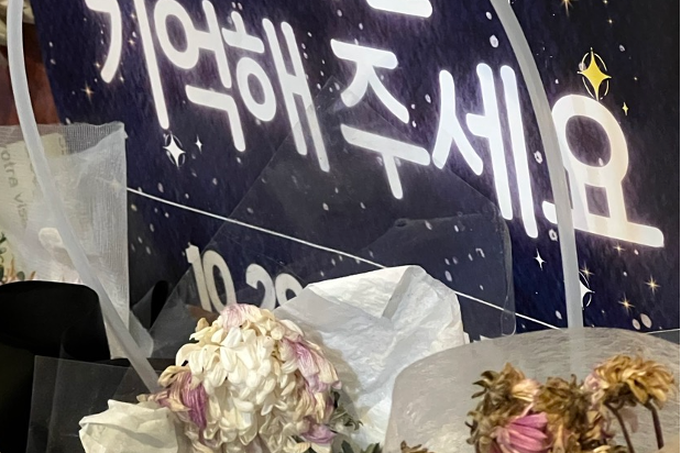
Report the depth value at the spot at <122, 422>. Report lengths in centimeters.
It's 87.6 cm away.
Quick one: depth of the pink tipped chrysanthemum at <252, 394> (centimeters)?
Roughly 86.2 cm.
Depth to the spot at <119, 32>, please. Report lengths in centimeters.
Approximately 111.8 cm.
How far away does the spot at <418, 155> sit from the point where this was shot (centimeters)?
95.8 cm.
